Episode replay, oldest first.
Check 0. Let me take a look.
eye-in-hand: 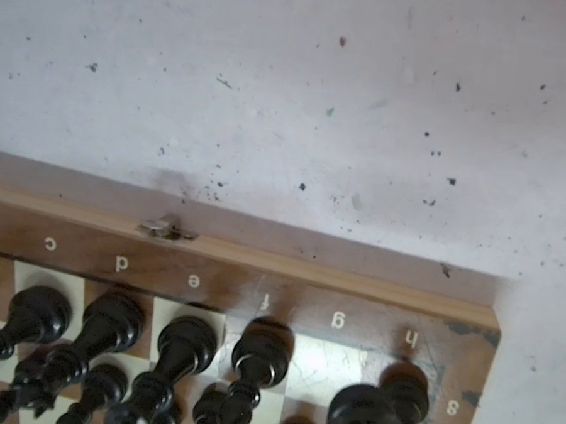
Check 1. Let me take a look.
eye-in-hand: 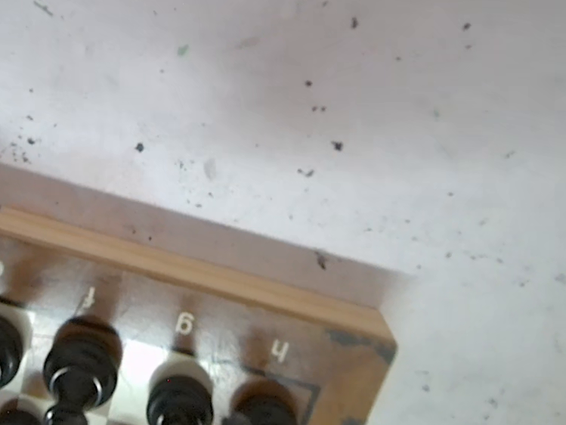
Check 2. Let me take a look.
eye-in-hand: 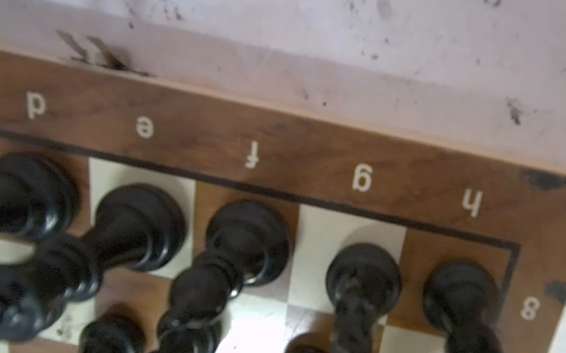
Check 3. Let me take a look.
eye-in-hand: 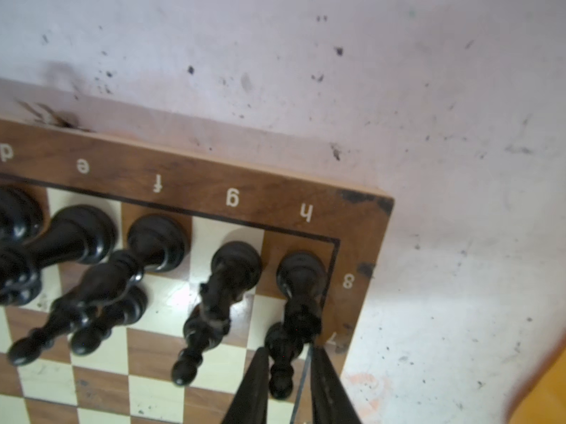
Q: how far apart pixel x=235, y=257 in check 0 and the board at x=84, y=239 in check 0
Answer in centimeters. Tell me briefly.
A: 5.1 centimeters
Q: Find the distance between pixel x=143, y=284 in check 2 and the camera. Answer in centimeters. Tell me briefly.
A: I'd say 11.3 centimeters.
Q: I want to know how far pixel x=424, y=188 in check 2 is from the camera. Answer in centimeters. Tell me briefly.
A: 8.7 centimeters.
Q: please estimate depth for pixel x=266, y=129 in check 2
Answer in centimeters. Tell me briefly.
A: It's 9.5 centimeters away.
